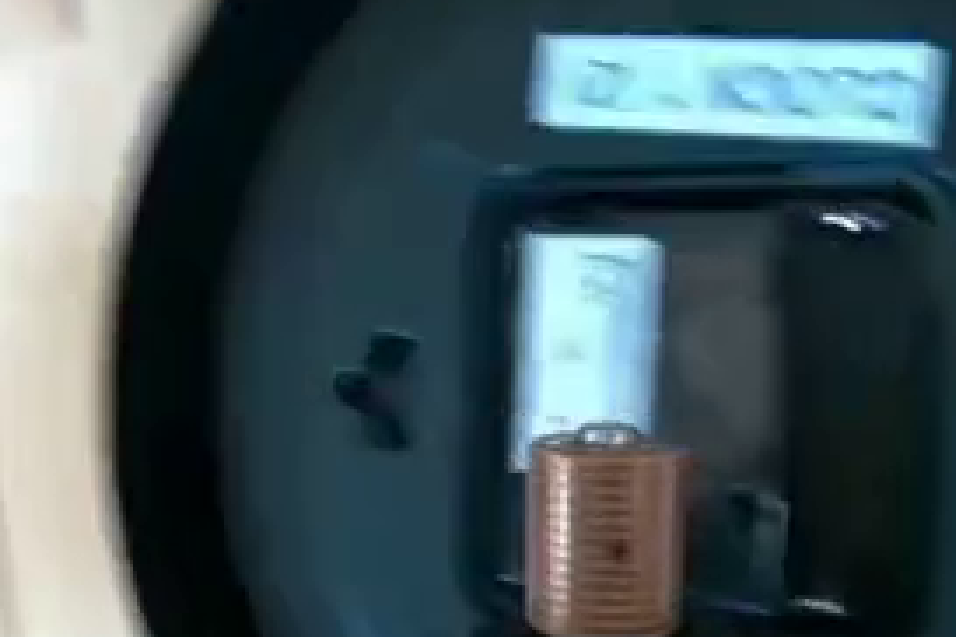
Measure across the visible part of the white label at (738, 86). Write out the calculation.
True size ~ 1.4 cm
Opposite edges: (736, 135), (741, 40)
Size in pixels = sqrt((741 - 736)**2 + (135 - 40)**2) = 95 px
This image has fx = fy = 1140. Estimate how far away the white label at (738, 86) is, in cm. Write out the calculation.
Depth = focal length * true size / size in pixels = 1140 * 1.4 / 95 = 16.8 cm
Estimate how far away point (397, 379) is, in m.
0.195
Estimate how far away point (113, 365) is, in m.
0.228
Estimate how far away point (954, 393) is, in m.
0.162
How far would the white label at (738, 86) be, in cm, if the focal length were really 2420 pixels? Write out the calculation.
Depth = focal length * true size / size in pixels = 2420 * 1.4 / 95 = 35.7 cm
